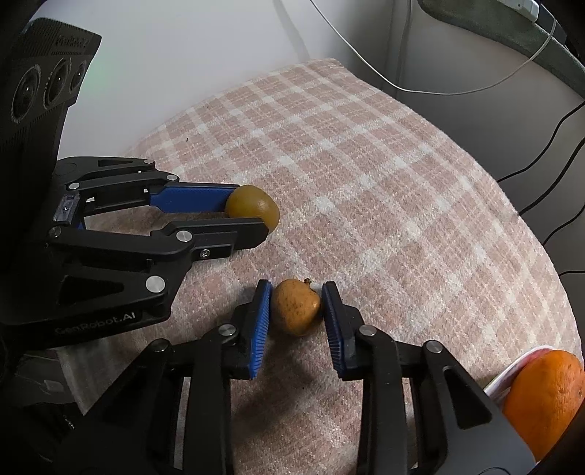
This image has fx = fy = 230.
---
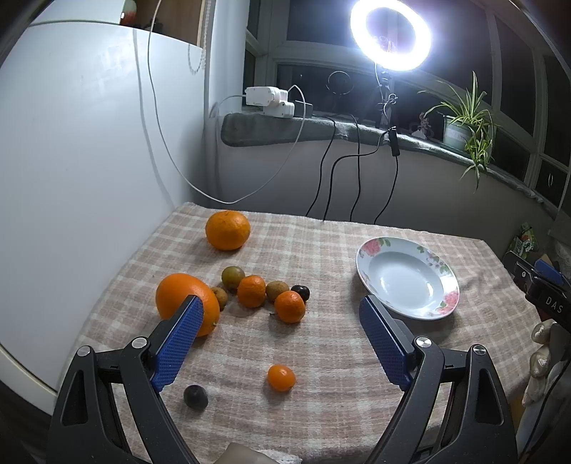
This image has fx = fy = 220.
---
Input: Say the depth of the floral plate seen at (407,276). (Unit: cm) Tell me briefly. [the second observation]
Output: The floral plate seen at (407,276) sits about 30.7 centimetres away.
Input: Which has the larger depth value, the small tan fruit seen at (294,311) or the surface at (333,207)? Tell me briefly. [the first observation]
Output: The surface at (333,207) is deeper.
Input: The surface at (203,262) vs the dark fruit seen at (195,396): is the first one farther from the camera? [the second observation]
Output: Yes
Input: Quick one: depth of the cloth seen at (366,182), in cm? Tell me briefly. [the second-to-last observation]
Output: 15.7 centimetres.
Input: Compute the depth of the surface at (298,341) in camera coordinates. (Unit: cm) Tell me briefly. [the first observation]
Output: 11.3 centimetres, roughly.
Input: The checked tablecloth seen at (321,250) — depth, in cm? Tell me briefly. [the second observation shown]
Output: That's 36.8 centimetres.
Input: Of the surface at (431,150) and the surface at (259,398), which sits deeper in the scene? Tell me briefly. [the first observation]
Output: The farther one is the surface at (431,150).
